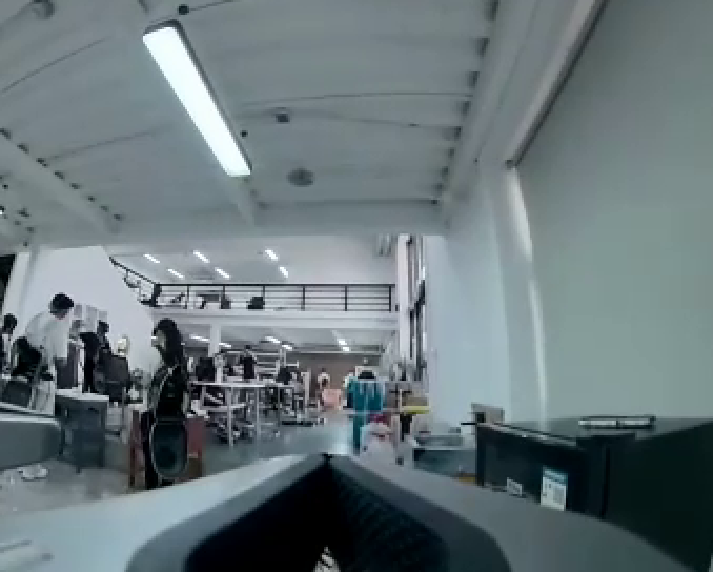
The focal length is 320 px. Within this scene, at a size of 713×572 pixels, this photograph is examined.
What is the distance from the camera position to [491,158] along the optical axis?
2037 mm

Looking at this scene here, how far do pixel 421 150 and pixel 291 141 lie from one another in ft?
3.348

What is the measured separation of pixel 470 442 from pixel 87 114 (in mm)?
3442

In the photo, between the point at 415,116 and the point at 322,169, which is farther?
the point at 322,169

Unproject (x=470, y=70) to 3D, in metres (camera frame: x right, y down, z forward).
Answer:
(0.705, -1.309, 1.688)

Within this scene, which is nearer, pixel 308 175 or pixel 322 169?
pixel 308 175

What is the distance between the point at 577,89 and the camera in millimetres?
1230

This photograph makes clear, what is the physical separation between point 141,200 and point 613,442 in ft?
12.819

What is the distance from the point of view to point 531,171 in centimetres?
179.8

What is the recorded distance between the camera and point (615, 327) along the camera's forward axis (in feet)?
3.624

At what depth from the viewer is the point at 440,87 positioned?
1.821 metres

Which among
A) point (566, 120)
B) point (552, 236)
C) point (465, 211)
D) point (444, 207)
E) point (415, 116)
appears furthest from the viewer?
point (444, 207)

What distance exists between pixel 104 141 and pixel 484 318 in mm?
3268

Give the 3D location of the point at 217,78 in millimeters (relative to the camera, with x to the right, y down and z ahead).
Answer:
(-842, -1306, 1673)

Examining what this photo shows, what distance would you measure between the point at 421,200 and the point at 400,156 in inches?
28.83

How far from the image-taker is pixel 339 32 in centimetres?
146.1

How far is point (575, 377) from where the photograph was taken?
4.426 ft

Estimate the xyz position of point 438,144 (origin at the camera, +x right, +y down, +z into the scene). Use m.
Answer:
(0.641, -1.096, 2.326)

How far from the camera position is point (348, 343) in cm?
561.3

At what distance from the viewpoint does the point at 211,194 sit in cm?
294.2

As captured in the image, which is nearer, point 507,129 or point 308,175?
point 507,129

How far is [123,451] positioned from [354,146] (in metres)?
3.816

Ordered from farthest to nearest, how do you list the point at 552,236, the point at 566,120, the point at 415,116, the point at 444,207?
1. the point at 444,207
2. the point at 415,116
3. the point at 552,236
4. the point at 566,120
